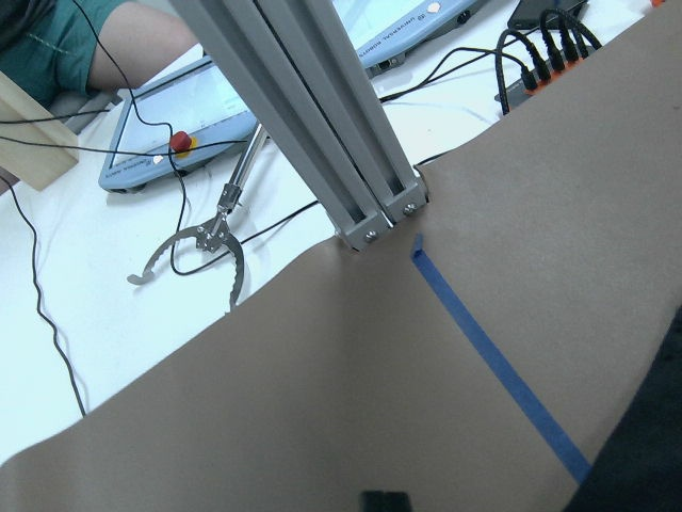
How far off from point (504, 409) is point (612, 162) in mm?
169

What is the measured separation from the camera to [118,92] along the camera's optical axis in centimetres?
108.8

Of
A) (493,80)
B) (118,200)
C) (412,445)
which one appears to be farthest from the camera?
(118,200)

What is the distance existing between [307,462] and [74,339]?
1.497 ft

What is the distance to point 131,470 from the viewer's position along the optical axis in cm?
34.4

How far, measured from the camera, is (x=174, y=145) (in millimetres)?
661

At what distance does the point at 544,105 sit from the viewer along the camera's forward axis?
353 millimetres

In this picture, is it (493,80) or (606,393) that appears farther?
(493,80)

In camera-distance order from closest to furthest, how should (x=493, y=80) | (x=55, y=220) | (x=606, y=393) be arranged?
(x=606, y=393)
(x=493, y=80)
(x=55, y=220)

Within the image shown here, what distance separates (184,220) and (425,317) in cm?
43.6

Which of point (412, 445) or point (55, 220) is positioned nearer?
point (412, 445)

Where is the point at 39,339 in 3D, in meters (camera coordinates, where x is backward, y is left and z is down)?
(-0.651, 0.400, 0.113)

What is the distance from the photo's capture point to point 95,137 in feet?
2.964

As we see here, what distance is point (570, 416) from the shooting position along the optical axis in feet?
0.804

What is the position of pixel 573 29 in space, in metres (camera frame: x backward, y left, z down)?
(-0.401, -0.189, -0.184)

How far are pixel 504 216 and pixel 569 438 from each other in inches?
5.52

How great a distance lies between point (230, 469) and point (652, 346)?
0.826ft

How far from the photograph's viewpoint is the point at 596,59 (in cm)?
35.5

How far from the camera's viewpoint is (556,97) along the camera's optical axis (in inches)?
13.86

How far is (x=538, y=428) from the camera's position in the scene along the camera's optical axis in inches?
9.79

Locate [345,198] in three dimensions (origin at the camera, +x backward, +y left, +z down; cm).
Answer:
(-31.8, -0.2, -3.6)

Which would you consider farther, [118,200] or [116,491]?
[118,200]

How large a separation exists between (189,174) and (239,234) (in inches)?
6.76
